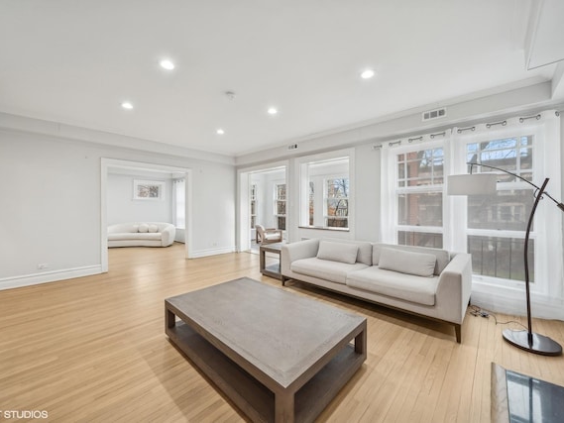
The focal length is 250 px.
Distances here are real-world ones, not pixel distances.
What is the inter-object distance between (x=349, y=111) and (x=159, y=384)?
3.81 meters

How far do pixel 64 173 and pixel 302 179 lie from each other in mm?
4373

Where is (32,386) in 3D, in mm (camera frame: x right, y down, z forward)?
(-1789, 1257, 1773)

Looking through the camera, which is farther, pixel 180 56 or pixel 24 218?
pixel 24 218

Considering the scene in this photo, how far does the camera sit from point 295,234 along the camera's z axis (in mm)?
5397

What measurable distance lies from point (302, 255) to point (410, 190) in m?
2.00

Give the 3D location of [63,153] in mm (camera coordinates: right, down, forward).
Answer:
(-3810, -1023, 4320)

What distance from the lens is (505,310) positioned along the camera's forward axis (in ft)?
9.76

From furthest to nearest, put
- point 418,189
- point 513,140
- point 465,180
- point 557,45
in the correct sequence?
point 418,189
point 513,140
point 465,180
point 557,45

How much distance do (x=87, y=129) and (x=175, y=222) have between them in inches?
217

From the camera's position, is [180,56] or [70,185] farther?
[70,185]

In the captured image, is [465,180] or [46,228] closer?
[465,180]

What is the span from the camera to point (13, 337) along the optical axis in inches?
95.6

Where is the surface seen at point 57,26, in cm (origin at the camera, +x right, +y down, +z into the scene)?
(-174, -144, 192)

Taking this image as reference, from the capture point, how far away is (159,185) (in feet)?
30.4

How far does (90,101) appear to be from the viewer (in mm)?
3310

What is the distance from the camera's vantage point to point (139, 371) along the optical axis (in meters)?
1.94

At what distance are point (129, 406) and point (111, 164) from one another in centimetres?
453

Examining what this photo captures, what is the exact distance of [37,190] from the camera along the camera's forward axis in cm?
408

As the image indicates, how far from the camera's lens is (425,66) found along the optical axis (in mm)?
2454

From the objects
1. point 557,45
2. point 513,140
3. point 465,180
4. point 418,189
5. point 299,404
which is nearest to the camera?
point 299,404

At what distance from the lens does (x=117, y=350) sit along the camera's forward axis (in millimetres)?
2234

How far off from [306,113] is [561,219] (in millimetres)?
3300
